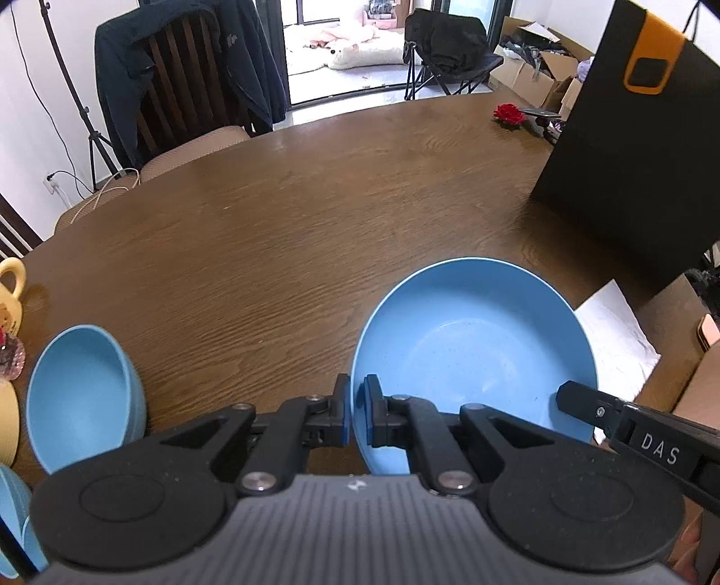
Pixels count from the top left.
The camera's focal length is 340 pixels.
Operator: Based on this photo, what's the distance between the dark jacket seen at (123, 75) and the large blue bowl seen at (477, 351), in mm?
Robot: About 1080 millimeters.
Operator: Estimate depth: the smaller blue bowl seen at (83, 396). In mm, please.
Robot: About 255 millimeters.
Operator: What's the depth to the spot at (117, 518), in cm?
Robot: About 3.9 centimeters.
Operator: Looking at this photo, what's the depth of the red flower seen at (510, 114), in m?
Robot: About 0.495 meters.
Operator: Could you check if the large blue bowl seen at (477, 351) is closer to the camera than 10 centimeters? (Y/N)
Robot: N.
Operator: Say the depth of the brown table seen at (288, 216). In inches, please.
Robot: About 15.3 inches.
